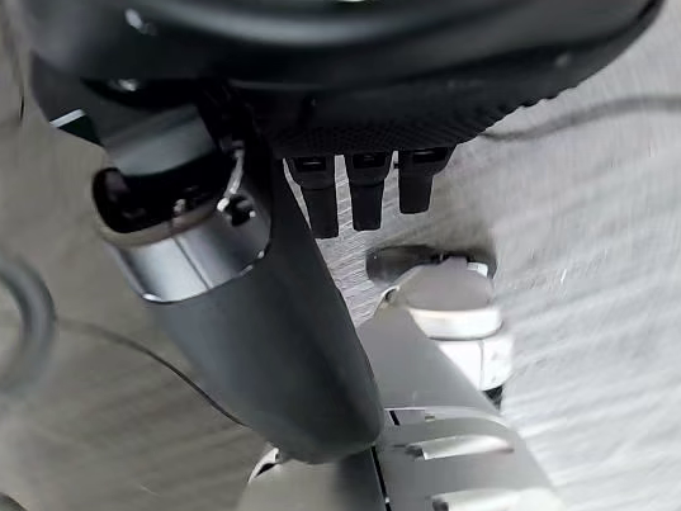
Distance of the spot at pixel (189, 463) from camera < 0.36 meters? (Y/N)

N

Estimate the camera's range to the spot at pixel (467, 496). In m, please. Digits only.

0.097

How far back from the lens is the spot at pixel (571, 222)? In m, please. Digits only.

0.556

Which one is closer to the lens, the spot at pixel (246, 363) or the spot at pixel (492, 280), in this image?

spot at pixel (246, 363)

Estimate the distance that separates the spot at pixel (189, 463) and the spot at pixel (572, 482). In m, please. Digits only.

0.697

